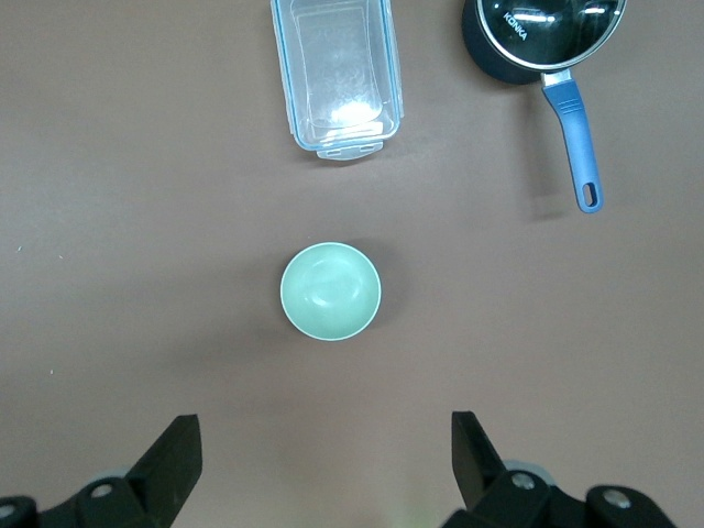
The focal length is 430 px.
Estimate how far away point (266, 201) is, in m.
0.596
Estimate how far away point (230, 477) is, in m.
0.662
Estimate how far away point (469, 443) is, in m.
0.126
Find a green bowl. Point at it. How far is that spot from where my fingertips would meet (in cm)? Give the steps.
Where the fingertips would meet: at (326, 420), depth ≈ 16.4 cm
Green bowl: at (331, 285), depth ≈ 60.9 cm
Ahead = object depth - fingertip depth = 60.9 - 16.4 = 44.5 cm
Right of the fingertips ≈ -2.2 cm
Down from the fingertips ≈ -3.2 cm
Straight-line distance = sqrt(ahead^2 + right^2 + down^2) = sqrt(44.5^2 + (-2.2)^2 + (-3.2)^2) = 44.7 cm
